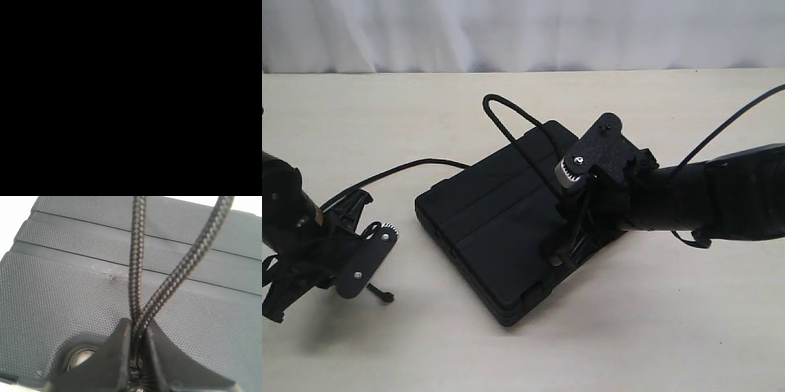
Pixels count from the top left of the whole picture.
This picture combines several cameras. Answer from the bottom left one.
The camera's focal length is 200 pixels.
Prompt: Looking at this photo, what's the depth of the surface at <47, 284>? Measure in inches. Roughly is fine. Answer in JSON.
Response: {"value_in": 9}

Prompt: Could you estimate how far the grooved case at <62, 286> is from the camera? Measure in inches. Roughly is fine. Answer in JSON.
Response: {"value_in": 9}

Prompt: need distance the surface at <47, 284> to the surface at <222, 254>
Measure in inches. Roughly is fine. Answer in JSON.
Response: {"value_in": 9}

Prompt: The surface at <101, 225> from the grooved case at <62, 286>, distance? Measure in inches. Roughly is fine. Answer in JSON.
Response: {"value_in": 4}

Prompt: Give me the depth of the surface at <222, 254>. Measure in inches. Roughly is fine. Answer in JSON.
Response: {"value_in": 11}

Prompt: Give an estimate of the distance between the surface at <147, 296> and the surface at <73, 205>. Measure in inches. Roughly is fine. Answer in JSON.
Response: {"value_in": 6}

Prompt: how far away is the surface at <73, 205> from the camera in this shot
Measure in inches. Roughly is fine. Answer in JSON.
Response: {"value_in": 11}

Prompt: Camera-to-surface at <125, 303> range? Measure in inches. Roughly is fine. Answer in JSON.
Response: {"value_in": 9}

